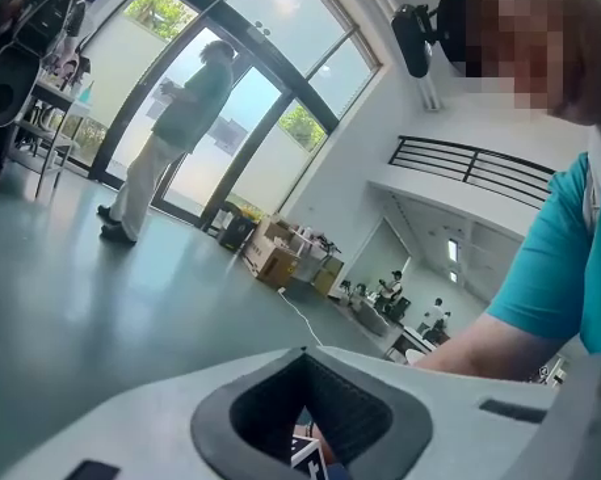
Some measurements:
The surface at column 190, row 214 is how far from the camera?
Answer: 2.615 m from the camera.
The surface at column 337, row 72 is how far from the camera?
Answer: 2.892 m from the camera.
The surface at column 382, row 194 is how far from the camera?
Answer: 4.295 m from the camera.
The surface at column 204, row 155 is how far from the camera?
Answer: 2.446 m from the camera.
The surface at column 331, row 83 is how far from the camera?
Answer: 2.931 m from the camera.
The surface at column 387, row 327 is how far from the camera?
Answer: 4.183 m from the camera.
